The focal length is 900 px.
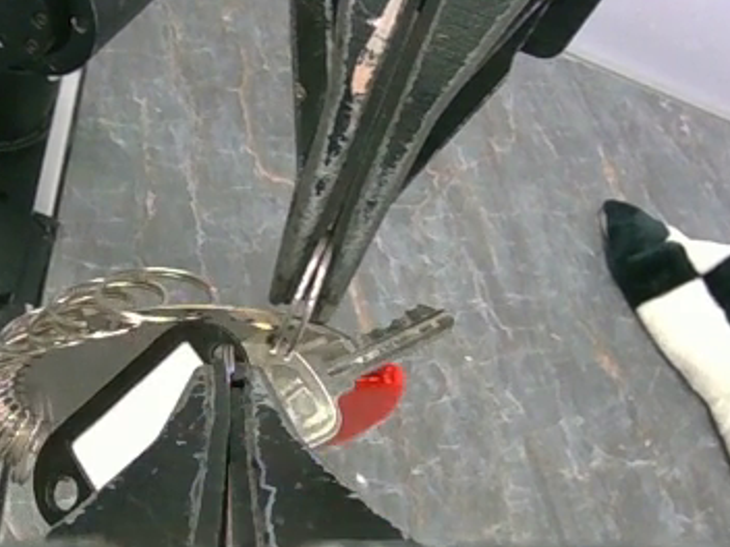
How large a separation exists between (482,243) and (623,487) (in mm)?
158

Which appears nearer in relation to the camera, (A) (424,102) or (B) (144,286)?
(A) (424,102)

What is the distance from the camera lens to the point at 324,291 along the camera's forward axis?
0.527 ft

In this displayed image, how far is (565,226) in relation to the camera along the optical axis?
60.2 cm

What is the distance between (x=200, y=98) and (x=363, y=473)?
0.729 feet

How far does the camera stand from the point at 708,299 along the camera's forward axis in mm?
576

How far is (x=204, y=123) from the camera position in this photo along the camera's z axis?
484mm

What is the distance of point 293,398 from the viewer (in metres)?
0.157

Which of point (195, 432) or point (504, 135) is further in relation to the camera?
point (504, 135)

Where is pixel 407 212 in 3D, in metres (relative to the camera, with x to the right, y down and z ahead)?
(0.023, -0.035, 0.532)

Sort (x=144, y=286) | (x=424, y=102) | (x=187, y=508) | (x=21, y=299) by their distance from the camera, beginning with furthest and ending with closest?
(x=21, y=299) → (x=144, y=286) → (x=424, y=102) → (x=187, y=508)

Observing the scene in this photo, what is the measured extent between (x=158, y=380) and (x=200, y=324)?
0.041 feet

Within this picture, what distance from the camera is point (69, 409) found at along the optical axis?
0.166m

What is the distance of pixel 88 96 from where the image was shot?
0.451m

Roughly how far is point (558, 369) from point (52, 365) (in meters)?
0.401

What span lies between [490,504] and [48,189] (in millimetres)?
265

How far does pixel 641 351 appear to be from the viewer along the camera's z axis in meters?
0.579

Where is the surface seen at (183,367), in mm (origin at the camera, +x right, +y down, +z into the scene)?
(-33, 17, 158)

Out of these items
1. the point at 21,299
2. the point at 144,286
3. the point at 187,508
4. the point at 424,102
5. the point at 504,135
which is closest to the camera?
the point at 187,508

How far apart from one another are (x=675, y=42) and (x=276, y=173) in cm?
46.9

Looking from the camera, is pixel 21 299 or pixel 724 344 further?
pixel 724 344

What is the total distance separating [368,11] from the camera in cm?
14.6

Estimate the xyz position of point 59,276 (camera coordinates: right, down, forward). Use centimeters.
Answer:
(-13.9, 0.1, 39.1)
